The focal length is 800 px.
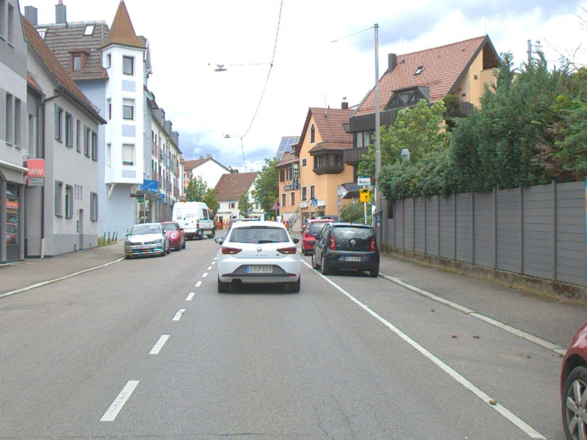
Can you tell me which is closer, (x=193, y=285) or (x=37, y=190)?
(x=193, y=285)

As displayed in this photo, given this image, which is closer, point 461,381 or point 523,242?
point 461,381

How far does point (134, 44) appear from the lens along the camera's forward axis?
57.4 metres

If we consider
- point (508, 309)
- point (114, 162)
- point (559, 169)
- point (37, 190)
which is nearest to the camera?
point (508, 309)

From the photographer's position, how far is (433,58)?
69.3 meters

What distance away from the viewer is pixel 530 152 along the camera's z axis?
16.5 m

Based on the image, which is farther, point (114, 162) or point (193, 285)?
point (114, 162)

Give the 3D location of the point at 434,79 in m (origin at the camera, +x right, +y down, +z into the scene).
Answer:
(11.62, -11.05, 66.30)

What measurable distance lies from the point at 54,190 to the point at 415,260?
15.7 m

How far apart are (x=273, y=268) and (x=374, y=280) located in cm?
590

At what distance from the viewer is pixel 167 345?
9827mm

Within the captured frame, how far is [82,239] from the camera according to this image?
4008 centimetres

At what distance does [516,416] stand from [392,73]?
67406 millimetres

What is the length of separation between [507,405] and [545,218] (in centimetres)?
994

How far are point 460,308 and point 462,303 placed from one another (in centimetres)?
33

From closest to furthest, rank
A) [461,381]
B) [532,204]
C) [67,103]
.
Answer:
[461,381] → [532,204] → [67,103]

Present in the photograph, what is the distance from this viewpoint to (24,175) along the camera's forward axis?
29.4 meters

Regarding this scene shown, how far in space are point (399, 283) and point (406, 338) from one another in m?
9.98

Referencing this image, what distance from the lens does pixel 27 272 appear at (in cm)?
2474

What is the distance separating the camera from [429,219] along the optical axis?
85.5ft

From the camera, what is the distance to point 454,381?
25.7 feet

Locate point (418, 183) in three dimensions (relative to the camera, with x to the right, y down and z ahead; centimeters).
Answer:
(411, -114, 2641)

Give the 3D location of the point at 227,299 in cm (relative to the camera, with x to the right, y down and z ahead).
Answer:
(-128, 147, 1548)
